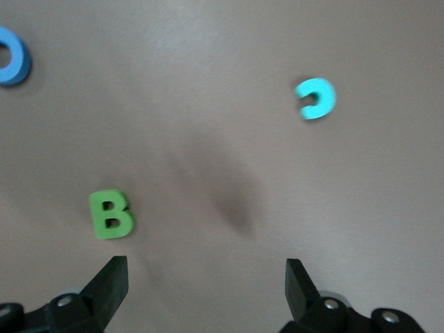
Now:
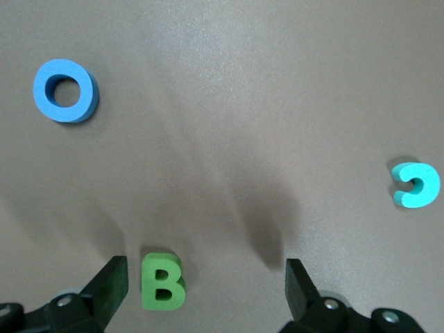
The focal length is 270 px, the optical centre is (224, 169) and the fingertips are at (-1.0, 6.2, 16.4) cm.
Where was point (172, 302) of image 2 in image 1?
[121, 229]
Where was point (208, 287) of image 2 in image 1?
[157, 219]
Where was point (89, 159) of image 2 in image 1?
[31, 115]
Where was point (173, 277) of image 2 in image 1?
[118, 207]
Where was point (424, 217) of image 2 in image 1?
[331, 125]
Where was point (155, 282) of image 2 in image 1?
[104, 213]
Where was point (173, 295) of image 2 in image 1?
[121, 222]
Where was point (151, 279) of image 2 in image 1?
[100, 210]
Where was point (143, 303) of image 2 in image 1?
[96, 234]
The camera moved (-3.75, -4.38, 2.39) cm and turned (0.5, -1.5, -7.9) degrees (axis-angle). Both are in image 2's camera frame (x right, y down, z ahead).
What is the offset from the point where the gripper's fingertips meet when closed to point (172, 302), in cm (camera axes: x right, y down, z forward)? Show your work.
Same point in image 1: (121, 229)
Lens distortion: small
Without the rotation = (121, 229) rotated by (-0.5, 1.5, 7.9) degrees = (121, 217)
Disparity in y = 217 − 302 = -85 px
Pixels from centre = 217 − 169 = 48 px
Depth = (focal length × move down − pixels from centre × move ahead) / disparity = (270 × (-4.38) − 48 × 2.39) / (-85) = (-1182.6 − 114.72) / (-85) = -1297.32 / (-85) = 15.3 cm
Right of the camera = (x − centre x) × depth / focal length = (172 − 224) × 15.3 / 270 = -2.9 cm
Down from the camera = (y − centre y) × depth / focal length = (302 − 169) × 15.3 / 270 = 7.5 cm
Offset = (right, down, depth) − fingertips = (-2.9, 7.5, 15.3) − (-1.0, 6.2, 16.4) = (-1.9, 1.3, -1.1) cm
Would closing now pinch that exact spot? maybe
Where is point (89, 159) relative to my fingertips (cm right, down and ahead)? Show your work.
Same point in image 1: (31, 115)
Lens distortion: small
Without the rotation = (31, 115) rotated by (-0.5, 1.5, 7.9) degrees = (51, 93)
Disparity in y = 93 − 159 = -66 px
Pixels from centre = 93 − 169 = -76 px
Depth = (focal length × move down − pixels from centre × move ahead) / disparity = (270 × (-4.38) − (-76) × 2.39) / (-66) = (-1182.6 − (-181.64)) / (-66) = -1000.96 / (-66) = 15.2 cm
Right of the camera = (x − centre x) × depth / focal length = (89 − 224) × 15.2 / 270 = -7.6 cm
Down from the camera = (y − centre y) × depth / focal length = (159 − 169) × 15.2 / 270 = -0.6 cm
Offset = (right, down, depth) − fingertips = (-7.6, -0.6, 15.2) − (-1.0, 6.2, 16.4) = (-6.6, -6.8, -1.2) cm
Would closing now pinch that exact spot? no
